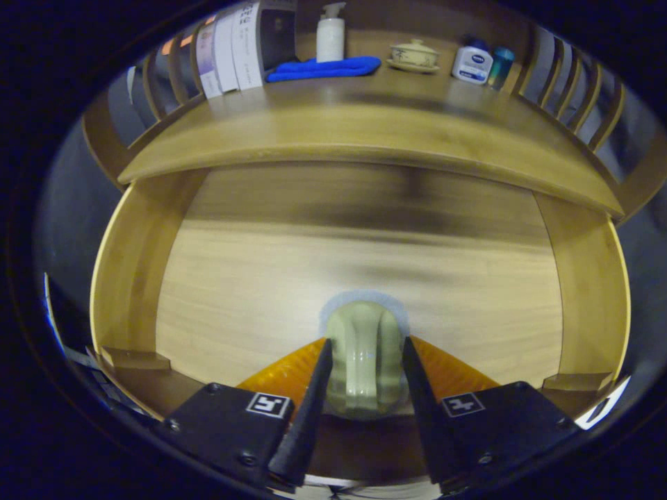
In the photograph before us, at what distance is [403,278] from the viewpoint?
195 mm

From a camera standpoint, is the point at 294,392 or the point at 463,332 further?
the point at 463,332

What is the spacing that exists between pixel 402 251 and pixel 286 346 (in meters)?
0.148

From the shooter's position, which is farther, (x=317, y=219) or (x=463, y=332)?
(x=317, y=219)

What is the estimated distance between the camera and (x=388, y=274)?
19.7cm

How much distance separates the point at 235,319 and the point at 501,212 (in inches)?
12.96

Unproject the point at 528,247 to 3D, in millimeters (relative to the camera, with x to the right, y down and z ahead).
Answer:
(234, -5, 195)

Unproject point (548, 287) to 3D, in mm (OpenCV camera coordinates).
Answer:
(254, 53, 169)

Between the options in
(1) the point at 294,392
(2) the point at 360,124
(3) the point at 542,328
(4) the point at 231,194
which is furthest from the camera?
(4) the point at 231,194

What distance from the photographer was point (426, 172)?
0.823 ft

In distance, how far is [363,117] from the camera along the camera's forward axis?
4.98 inches

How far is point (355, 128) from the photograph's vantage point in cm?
11.9

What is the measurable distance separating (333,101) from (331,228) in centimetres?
14.0

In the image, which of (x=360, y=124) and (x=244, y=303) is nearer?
(x=360, y=124)

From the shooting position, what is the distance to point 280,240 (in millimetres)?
220

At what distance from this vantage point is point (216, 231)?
231 mm

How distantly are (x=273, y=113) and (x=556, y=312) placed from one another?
1.249 ft

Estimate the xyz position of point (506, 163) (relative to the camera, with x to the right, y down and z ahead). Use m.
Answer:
(0.108, -0.066, 0.101)

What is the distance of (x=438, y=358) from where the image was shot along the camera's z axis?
0.101m

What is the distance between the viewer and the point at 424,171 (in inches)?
9.91

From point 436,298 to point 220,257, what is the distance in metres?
0.220

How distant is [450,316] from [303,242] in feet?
0.526

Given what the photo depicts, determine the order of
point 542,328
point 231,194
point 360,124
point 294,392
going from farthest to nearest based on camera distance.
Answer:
point 231,194
point 542,328
point 360,124
point 294,392
